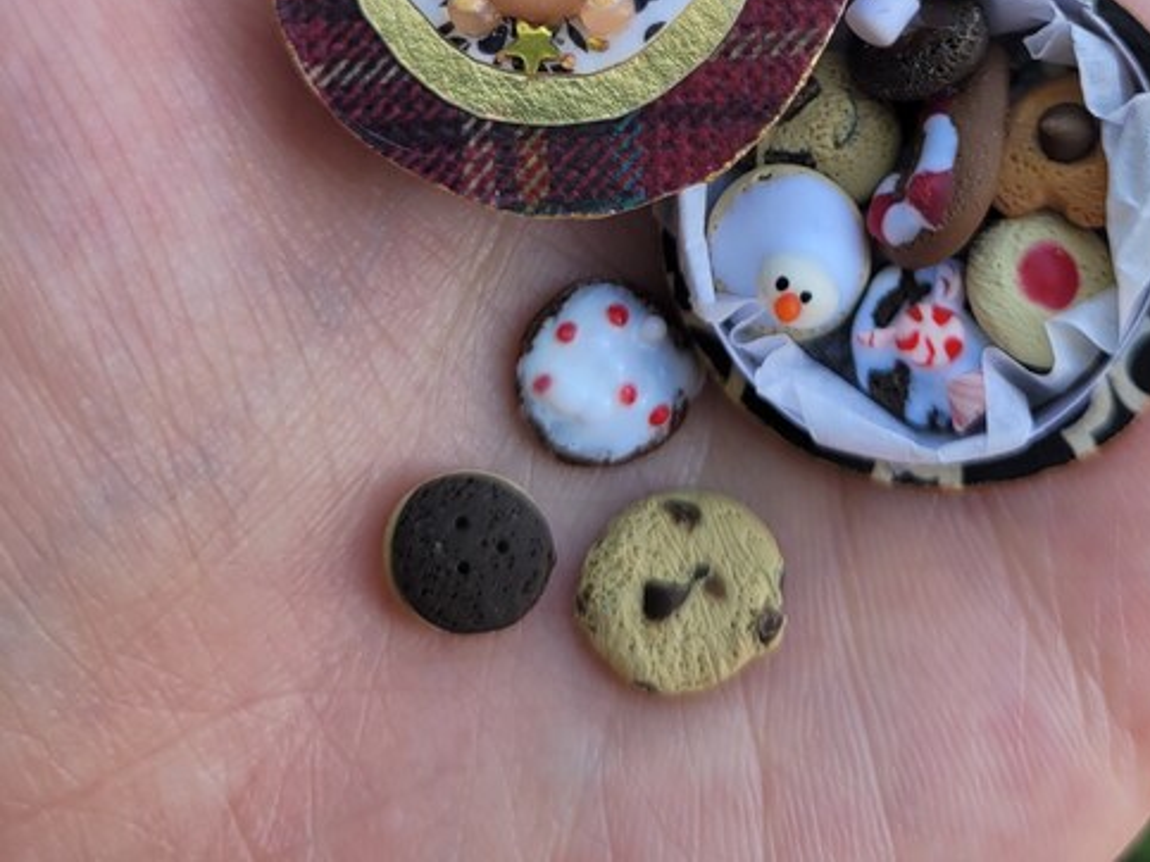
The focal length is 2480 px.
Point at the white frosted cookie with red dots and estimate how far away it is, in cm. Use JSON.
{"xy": [603, 375], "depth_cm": 15.1}
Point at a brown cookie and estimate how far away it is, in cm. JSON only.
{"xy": [946, 170], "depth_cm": 14.7}
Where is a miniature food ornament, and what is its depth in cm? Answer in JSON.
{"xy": [791, 248], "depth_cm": 14.7}
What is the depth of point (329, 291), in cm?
15.2
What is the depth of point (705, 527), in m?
0.150
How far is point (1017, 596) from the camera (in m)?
0.154
